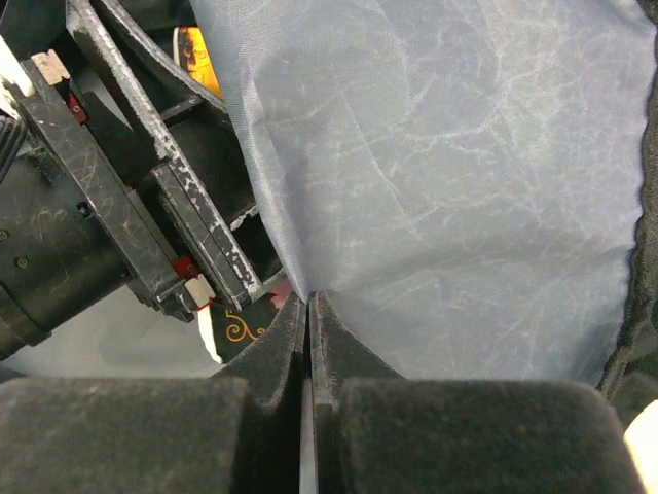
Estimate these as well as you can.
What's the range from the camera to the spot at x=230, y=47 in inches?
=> roughly 6.4 inches
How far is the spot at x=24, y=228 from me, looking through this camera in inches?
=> roughly 5.2 inches
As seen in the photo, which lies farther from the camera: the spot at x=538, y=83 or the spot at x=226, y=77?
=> the spot at x=538, y=83
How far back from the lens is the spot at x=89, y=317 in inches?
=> roughly 10.3 inches
